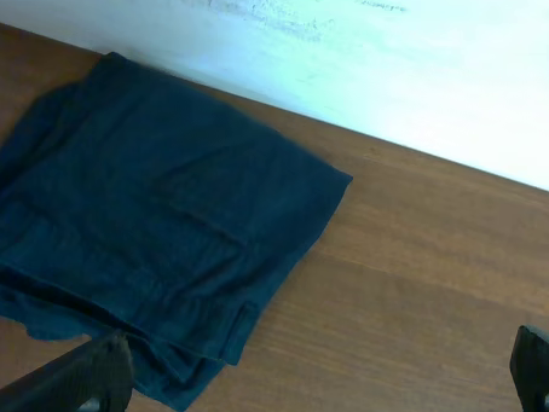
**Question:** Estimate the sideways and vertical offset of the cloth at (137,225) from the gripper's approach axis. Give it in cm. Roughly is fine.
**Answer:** Left by 16 cm; down by 9 cm

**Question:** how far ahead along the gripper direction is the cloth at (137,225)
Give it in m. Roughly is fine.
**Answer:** 0.23 m

